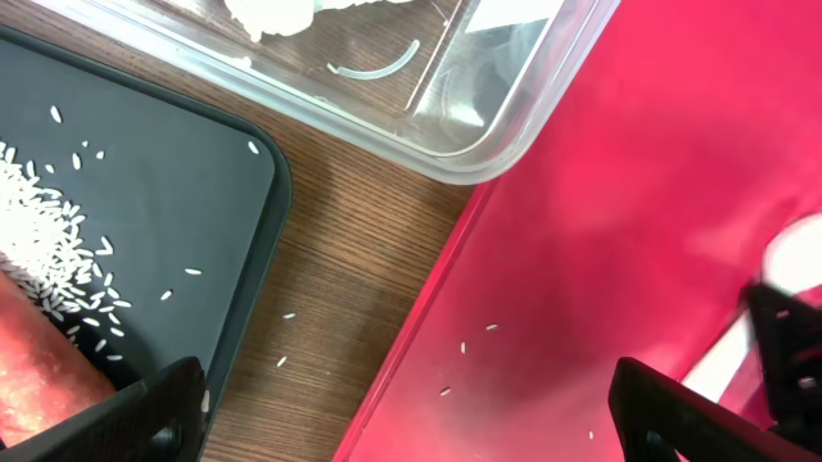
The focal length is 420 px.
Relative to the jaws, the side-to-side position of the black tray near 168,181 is 0.11 m left.
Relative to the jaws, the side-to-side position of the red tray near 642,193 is 0.13 m right.
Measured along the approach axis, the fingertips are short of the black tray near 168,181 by 0.10 m.
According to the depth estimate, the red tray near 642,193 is 0.23 m from the camera.
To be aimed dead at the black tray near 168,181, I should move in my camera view up.
